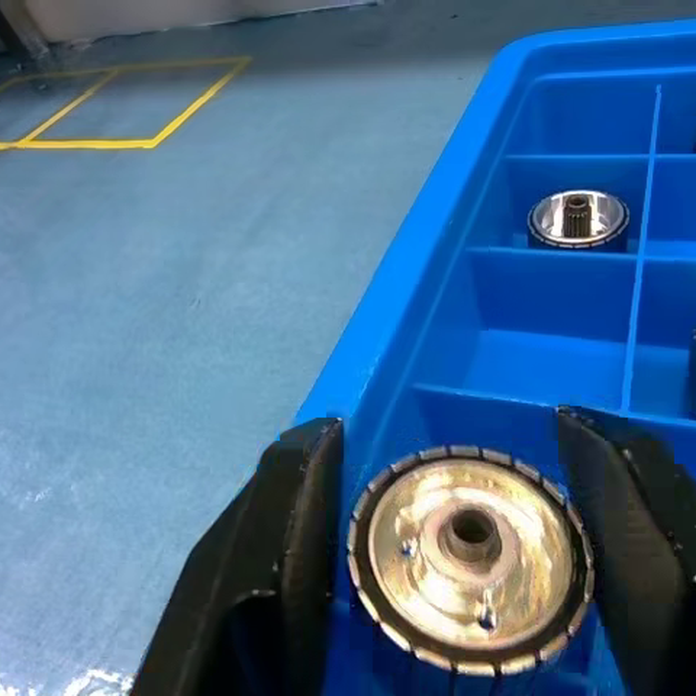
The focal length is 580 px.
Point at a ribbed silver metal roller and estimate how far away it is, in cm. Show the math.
Pixel: (469, 576)
Edges: (430, 662), (511, 458)
Apparent size = √((511 - 430)² + (662 - 458)²) = 219 px
Physical size ≈ 3.7 cm
Distance from the camera = focal length · physical size / apparent size = 580 · 3.7 / 219 = 9.8 cm
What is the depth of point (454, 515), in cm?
9.5
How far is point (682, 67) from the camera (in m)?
0.211
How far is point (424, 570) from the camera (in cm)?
9.2
